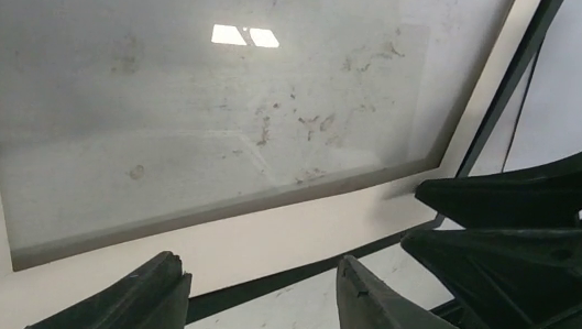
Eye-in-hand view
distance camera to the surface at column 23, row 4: 14 cm
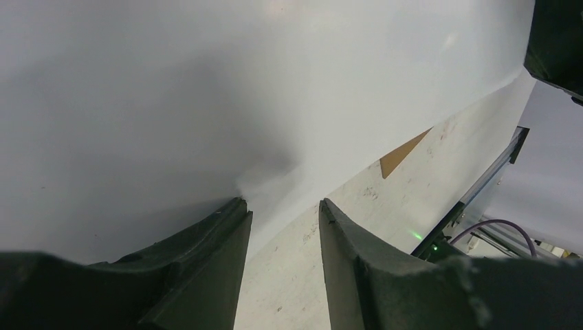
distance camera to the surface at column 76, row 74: 8 cm
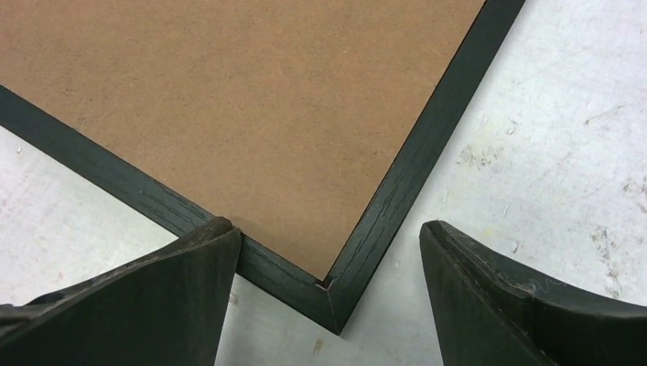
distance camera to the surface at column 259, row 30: 18 cm
